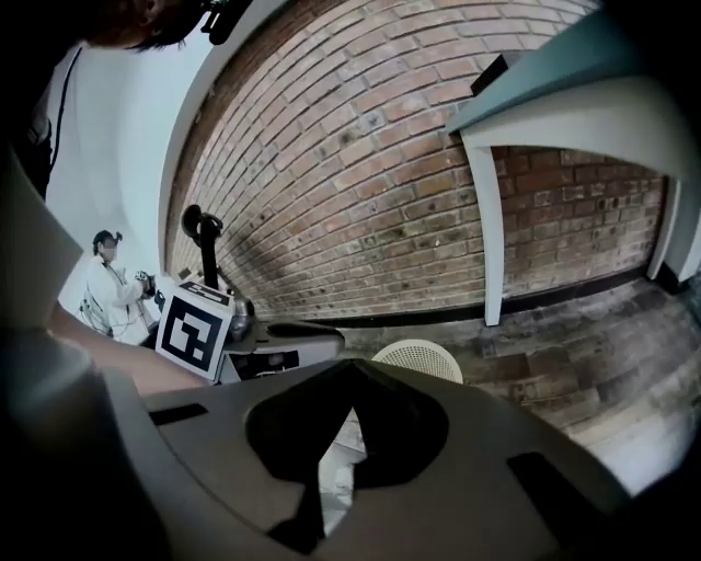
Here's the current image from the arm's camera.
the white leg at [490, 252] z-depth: 42.8 cm
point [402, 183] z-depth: 45.2 cm
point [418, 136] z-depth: 35.4 cm
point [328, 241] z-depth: 66.9 cm
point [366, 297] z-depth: 80.5 cm
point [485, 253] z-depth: 45.6 cm
